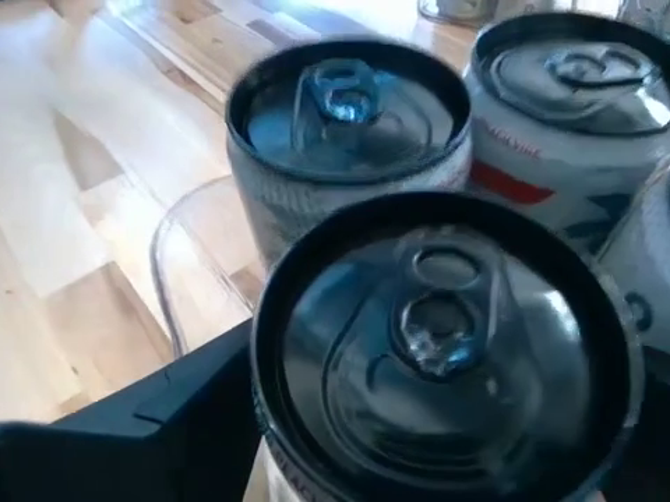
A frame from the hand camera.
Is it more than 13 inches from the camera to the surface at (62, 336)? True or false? False.
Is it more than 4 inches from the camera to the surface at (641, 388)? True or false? False.
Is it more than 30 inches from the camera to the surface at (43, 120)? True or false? False.
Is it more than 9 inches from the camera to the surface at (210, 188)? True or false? True.
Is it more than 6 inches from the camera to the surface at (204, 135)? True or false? True.
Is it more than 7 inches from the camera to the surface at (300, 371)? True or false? False.
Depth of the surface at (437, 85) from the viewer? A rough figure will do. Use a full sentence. From the viewpoint of this photo, the surface at (437, 85) is 5 inches away.
